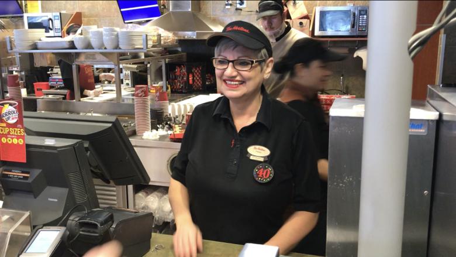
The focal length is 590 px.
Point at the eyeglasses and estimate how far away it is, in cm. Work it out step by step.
Pixel: (235, 63)
Edges: (212, 63), (263, 61)
Apparent size = sqrt((263 - 212)^2 + (63 - 61)^2) = 51 px
Real size: about 14.2 cm
Distance = focal length * real size / apparent size = 590 * 14.2 / 51 = 164.3 cm
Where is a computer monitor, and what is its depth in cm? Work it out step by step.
Pixel: (96, 143)
Edges: (24, 112), (149, 177)
Apparent size = sqrt((149 - 24)^2 + (177 - 112)^2) = 141 px
Real size: about 36.1 cm
Distance = focal length * real size / apparent size = 590 * 36.1 / 141 = 151.1 cm
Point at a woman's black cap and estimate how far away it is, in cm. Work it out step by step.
Pixel: (243, 36)
Edges: (209, 37), (270, 41)
Apparent size = sqrt((270 - 209)^2 + (41 - 37)^2) = 61 px
Real size: about 16.9 cm
Distance = focal length * real size / apparent size = 590 * 16.9 / 61 = 163.5 cm
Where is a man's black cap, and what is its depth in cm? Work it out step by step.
Pixel: (306, 54)
Edges: (274, 63), (346, 54)
Apparent size = sqrt((346 - 274)^2 + (63 - 54)^2) = 73 px
Real size: about 25.2 cm
Distance = focal length * real size / apparent size = 590 * 25.2 / 73 = 203.7 cm
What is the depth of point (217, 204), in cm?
161.3
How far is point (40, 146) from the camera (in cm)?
141.1
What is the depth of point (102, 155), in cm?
150.1
